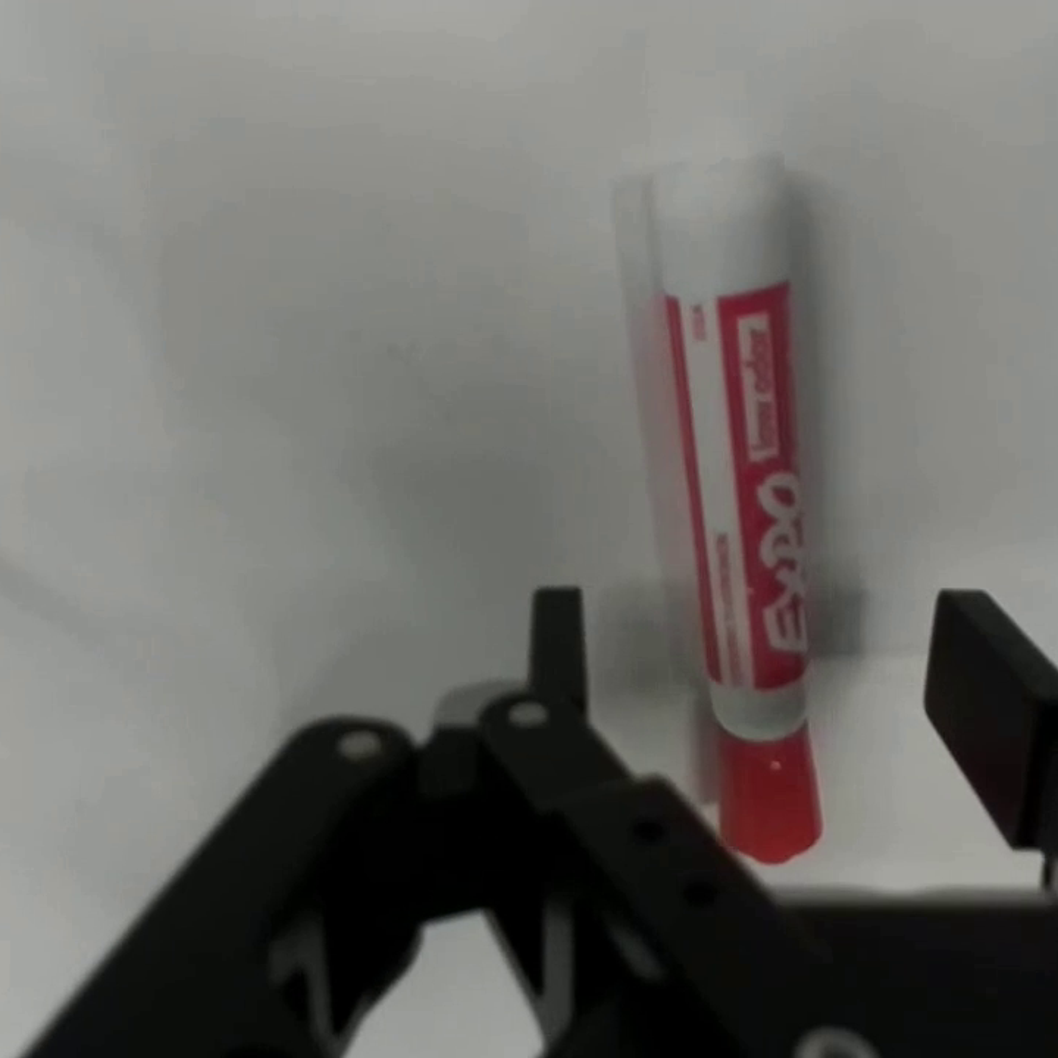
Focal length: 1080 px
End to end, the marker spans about 122 millimetres.
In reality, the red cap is 17 millimetres wide.
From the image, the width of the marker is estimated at 18 millimetres.
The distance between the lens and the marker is 161 millimetres.
